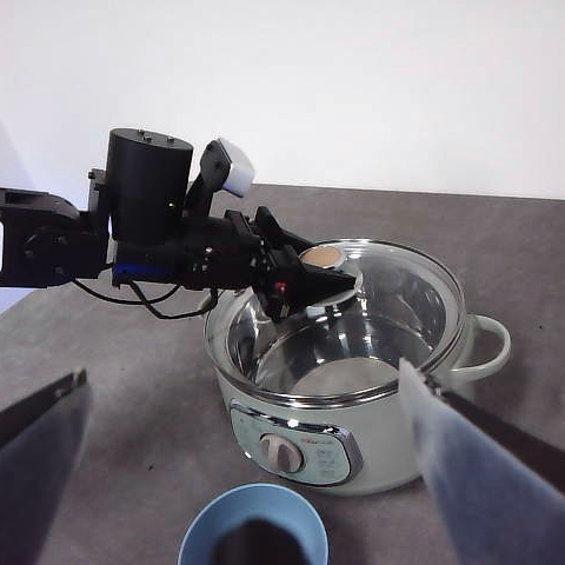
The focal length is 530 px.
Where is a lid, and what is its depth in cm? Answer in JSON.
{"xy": [330, 356], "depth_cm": 60.1}
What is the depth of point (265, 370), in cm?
56.8
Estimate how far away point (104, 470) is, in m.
0.584
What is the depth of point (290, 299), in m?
0.456
